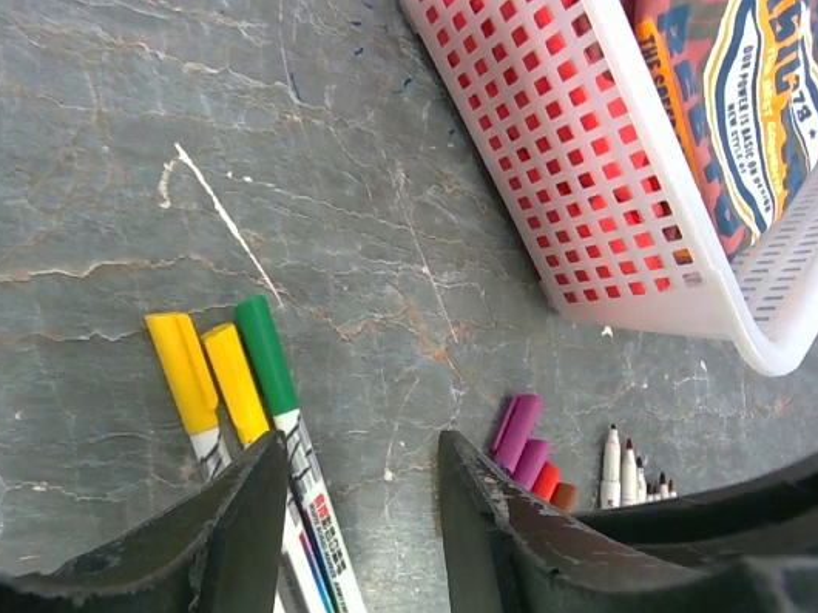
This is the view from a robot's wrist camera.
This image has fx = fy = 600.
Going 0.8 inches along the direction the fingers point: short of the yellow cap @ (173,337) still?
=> Yes.
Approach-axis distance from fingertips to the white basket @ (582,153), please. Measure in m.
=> 0.139 metres.
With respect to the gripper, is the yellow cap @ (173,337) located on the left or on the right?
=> Left.
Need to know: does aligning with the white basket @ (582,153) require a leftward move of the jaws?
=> No.
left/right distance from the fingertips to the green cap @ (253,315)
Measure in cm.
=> Left by 3.7 centimetres.
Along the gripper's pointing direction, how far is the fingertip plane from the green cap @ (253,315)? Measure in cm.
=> 6.6 centimetres.
